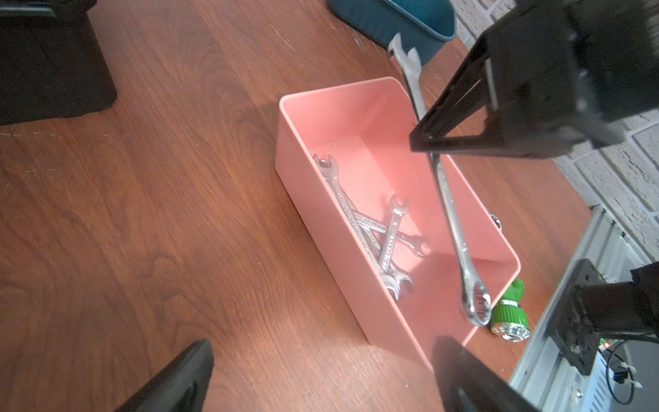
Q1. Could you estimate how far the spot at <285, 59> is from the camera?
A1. Around 13.3 in.

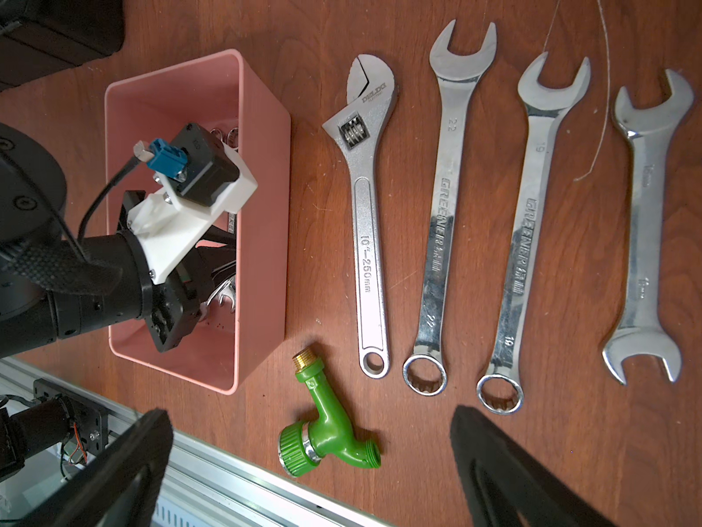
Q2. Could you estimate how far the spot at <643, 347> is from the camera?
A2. Around 7.9 in.

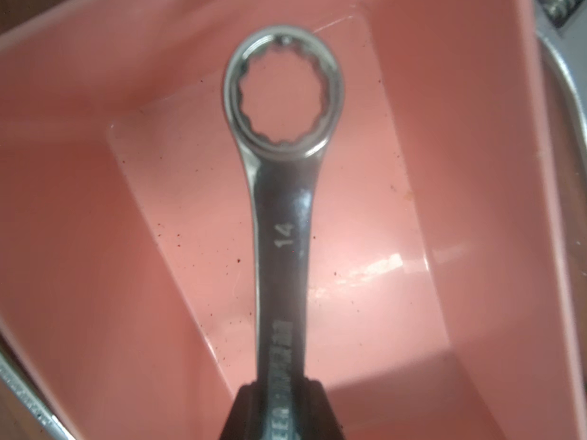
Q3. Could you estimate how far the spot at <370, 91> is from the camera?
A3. Around 6.0 in.

